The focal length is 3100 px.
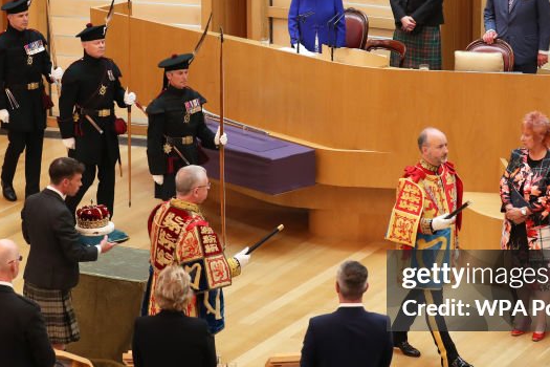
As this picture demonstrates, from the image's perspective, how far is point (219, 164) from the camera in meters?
22.8

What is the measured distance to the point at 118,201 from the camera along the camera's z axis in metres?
24.6

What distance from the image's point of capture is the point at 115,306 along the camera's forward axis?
1772cm

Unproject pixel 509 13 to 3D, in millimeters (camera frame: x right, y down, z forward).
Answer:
(1760, -1276, 23241)

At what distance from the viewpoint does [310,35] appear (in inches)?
956

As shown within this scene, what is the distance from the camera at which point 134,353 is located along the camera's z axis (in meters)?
13.6

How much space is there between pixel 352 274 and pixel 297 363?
1.51 meters

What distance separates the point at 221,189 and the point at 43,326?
31.5 feet

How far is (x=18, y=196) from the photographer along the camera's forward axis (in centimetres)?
2474

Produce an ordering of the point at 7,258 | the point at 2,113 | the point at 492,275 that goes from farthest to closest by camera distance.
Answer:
the point at 2,113 > the point at 492,275 > the point at 7,258

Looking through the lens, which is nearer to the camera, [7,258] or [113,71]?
[7,258]

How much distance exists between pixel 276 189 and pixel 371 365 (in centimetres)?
857

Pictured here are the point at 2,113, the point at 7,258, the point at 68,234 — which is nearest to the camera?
the point at 7,258

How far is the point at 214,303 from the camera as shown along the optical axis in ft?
53.5

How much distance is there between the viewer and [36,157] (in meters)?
24.1

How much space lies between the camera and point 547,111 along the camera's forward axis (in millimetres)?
21026

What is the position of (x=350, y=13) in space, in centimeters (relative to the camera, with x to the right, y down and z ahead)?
(59, -133, 2415)

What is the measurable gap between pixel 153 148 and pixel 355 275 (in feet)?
25.5

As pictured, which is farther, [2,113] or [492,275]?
[2,113]

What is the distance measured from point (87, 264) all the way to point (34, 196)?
6.37 feet

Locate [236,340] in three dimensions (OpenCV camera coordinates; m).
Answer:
(-0.24, 0.96, 18.94)

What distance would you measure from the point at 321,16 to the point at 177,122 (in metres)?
3.47

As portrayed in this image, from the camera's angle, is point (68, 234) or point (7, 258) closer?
point (7, 258)
